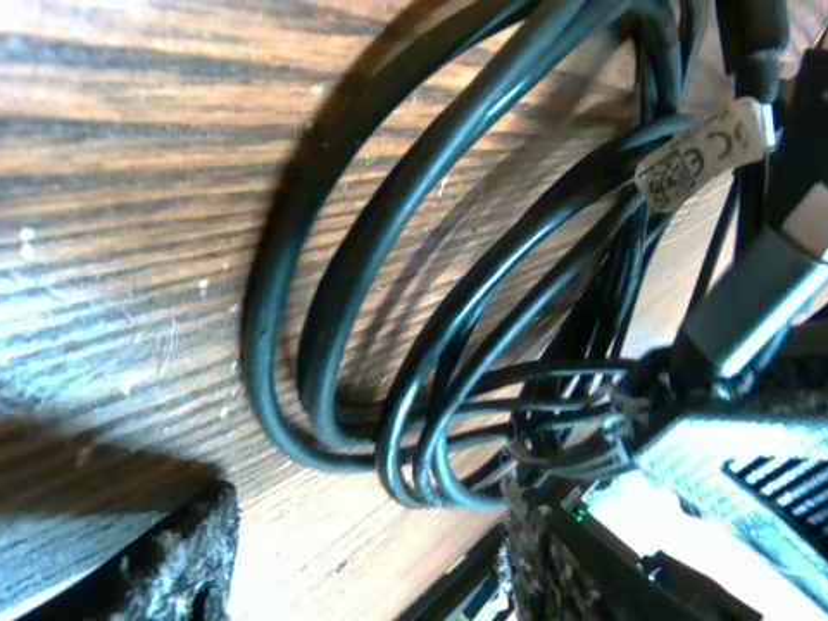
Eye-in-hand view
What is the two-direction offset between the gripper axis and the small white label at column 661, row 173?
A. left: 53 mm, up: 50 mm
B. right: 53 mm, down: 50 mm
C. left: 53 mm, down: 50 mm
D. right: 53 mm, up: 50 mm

D.

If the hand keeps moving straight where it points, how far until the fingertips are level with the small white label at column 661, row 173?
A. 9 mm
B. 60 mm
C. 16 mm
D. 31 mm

D.

